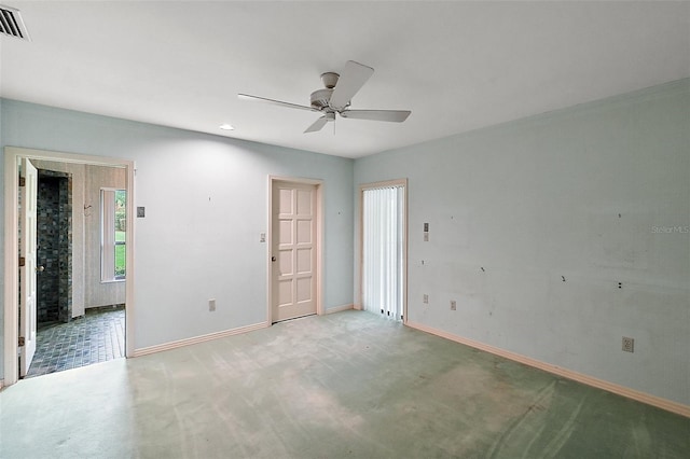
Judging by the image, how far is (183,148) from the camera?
11.7 feet

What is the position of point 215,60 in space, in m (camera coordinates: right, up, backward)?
(-0.86, 1.11, -2.06)

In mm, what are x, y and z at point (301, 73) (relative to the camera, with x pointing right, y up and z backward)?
(-310, 1104, -2217)

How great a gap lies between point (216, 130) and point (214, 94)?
109 cm

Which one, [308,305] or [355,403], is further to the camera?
[308,305]

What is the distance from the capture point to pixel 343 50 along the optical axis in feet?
6.27

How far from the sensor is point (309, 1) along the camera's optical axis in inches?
59.4

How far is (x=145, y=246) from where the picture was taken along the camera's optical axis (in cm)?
333

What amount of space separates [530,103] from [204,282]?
3.88m

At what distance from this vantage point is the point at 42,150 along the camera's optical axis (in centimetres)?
281

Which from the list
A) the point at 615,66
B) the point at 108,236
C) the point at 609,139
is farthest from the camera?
the point at 108,236

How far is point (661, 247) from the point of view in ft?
7.98

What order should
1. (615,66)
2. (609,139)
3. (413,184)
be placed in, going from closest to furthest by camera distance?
(615,66) < (609,139) < (413,184)

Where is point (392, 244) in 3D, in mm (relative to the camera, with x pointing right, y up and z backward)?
(719, -218, -4684)

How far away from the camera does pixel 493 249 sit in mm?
3449

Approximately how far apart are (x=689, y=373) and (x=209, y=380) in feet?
12.4

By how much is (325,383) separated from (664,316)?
2.75 m

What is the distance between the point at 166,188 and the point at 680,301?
4.74 m

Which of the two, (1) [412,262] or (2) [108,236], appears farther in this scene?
(2) [108,236]

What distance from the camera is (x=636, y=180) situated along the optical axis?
2543 mm

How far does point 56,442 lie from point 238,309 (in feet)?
6.78

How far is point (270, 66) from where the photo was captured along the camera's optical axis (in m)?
2.12

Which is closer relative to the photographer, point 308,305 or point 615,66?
point 615,66
